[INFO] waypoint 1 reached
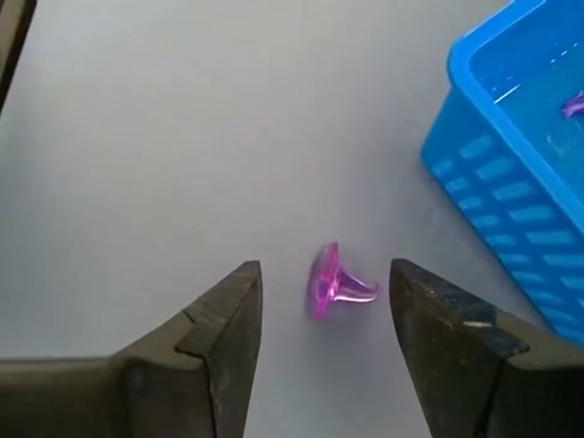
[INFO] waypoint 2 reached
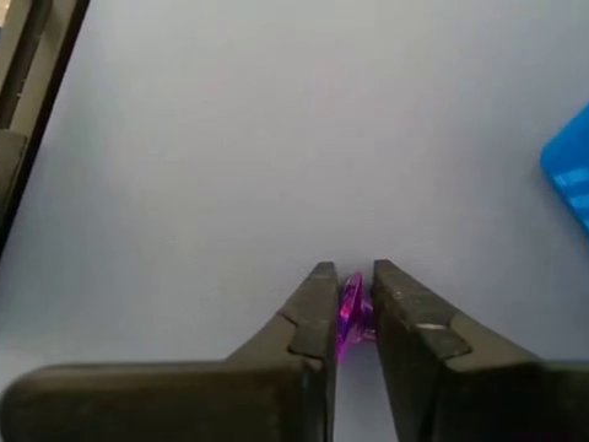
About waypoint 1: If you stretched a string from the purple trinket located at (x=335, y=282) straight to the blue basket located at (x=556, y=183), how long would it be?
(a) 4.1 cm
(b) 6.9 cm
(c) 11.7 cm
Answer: b
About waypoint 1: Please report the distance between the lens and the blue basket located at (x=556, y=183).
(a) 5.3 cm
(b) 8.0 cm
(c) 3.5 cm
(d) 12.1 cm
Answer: b
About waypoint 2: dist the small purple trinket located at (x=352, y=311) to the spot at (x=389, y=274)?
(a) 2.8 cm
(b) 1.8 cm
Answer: b
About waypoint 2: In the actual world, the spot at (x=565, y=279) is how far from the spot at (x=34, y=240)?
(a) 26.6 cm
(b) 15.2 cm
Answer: b
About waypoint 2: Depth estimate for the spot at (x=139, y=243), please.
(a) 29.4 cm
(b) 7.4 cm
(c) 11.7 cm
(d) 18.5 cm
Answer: c
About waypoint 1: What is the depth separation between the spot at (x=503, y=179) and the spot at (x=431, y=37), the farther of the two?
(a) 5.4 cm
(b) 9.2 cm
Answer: a
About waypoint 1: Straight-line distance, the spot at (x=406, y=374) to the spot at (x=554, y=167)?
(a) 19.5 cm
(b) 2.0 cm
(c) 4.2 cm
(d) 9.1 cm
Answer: d
